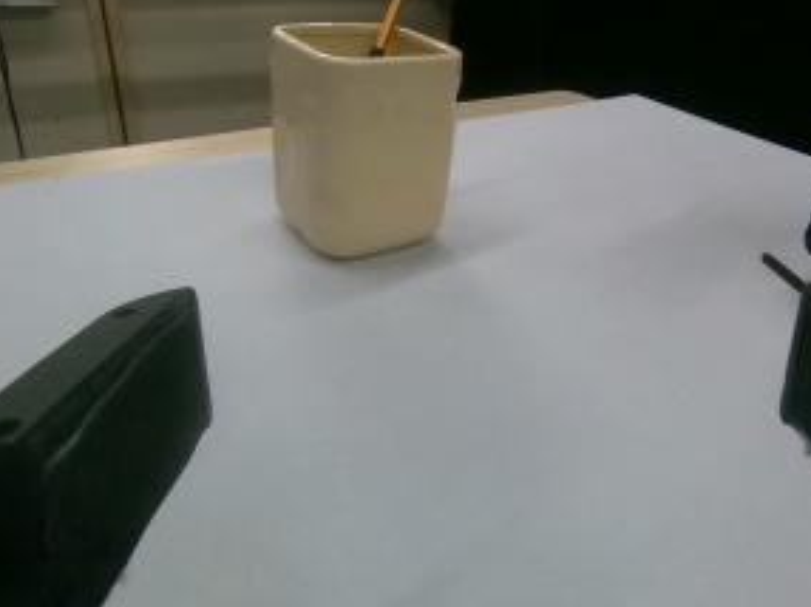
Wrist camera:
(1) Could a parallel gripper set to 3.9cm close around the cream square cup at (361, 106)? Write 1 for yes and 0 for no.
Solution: 0
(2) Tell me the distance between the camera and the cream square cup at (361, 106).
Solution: approx. 28.5cm
